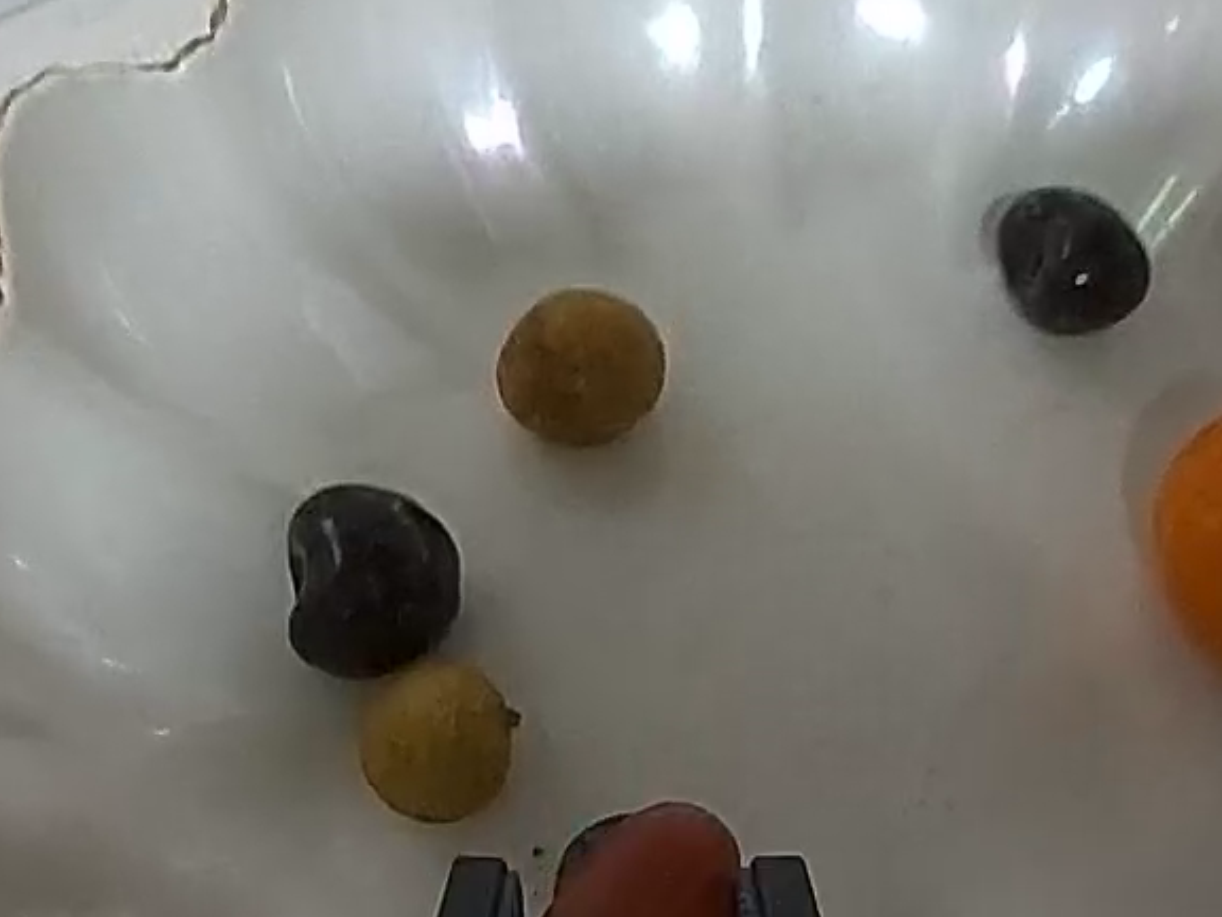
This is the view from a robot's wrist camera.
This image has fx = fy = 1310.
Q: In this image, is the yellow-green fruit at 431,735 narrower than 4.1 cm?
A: Yes.
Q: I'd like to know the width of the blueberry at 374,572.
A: About 2.5 cm.
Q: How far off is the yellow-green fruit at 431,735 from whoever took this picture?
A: About 18.2 cm.
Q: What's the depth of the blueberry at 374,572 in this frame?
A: About 19.0 cm.
